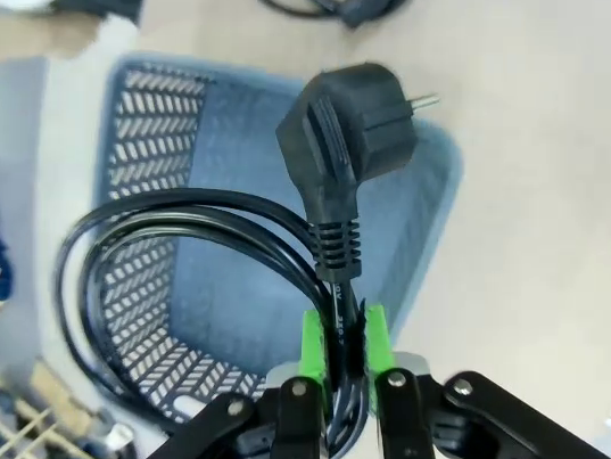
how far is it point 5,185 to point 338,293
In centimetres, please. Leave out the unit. 219
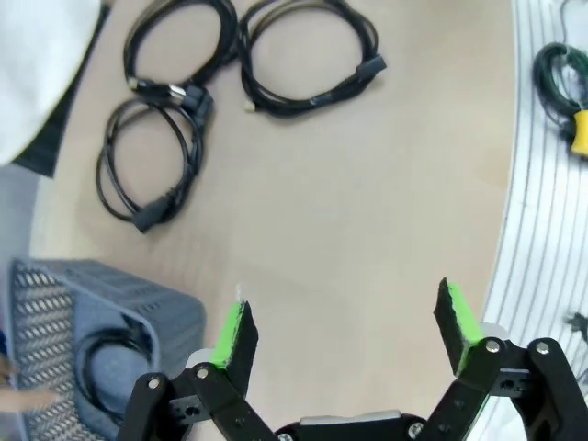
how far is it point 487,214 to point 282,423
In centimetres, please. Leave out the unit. 34
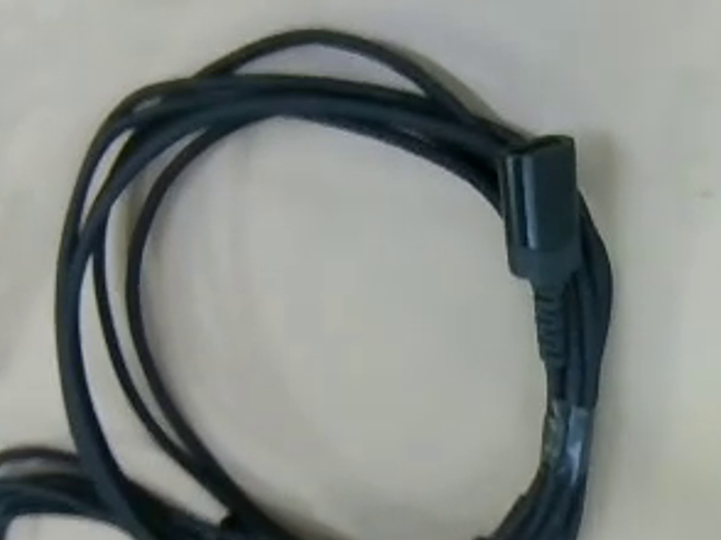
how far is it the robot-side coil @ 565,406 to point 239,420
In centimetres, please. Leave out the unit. 11
